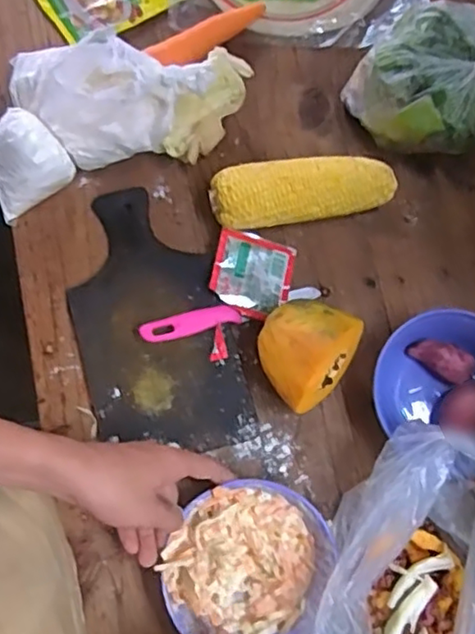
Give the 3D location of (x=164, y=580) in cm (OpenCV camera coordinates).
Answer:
(-6.1, 21.8, 51.6)

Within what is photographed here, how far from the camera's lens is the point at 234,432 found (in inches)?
22.74

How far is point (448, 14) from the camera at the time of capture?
1.964 ft

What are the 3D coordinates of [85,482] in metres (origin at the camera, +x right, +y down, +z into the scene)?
(-0.106, 0.116, 0.438)

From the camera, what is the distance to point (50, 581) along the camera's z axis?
47.4cm

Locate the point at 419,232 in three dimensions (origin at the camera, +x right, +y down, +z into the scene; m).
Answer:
(0.193, -0.090, 0.666)

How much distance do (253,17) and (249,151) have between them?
0.495 feet

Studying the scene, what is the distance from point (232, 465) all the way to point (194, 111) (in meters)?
0.336

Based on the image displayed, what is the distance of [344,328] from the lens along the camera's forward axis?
0.526m

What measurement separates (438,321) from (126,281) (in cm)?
30.1

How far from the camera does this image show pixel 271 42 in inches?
27.55

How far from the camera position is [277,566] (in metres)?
0.547

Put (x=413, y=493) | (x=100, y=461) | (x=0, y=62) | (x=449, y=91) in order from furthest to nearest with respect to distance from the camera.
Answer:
(x=0, y=62)
(x=449, y=91)
(x=413, y=493)
(x=100, y=461)

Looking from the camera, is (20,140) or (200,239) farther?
(200,239)

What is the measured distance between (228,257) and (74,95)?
19.4 cm

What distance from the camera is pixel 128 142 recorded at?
57.5 cm

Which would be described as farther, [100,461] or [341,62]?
[341,62]

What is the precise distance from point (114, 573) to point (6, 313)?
1.007m

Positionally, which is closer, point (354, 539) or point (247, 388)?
point (354, 539)

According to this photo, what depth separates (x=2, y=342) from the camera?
1469 millimetres

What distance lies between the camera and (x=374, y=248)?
2.142ft

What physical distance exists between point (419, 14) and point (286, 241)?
0.248 meters

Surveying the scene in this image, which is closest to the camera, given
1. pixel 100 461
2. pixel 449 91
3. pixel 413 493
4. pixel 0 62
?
pixel 100 461
